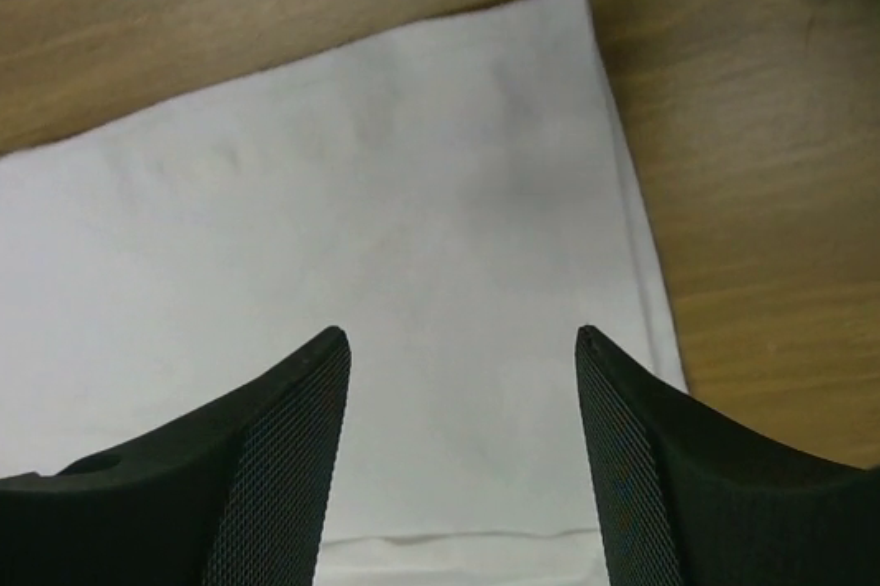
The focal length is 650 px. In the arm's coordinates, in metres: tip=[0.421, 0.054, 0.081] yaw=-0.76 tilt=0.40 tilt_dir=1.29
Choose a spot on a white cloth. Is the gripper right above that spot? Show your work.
White cloth: pixel (416, 187)
Going straight down, the gripper lands at: (501, 224)
Offset right in the image ~ -0.027 m
Offset up in the image ~ 0.011 m
Image right, in the arm's axes = (cos(yaw), sin(yaw)) = (cos(-0.76), sin(-0.76)) = (0.725, -0.689)
Image up, in the arm's axes = (-sin(yaw), cos(yaw)) = (0.689, 0.725)
Move = offset right * image right + offset up * image up = -0.027 * (0.725, -0.689) + 0.011 * (0.689, 0.725) = (-0.012, 0.027) m
New position = tip + move = (0.421, 0.054) + (-0.012, 0.027) = (0.409, 0.081) m
Distance to move = sqrt((-0.012)**2 + 0.027**2) = 0.030 m
Lined up (within 0.02 m)? 0.030 >= 0.02, so no
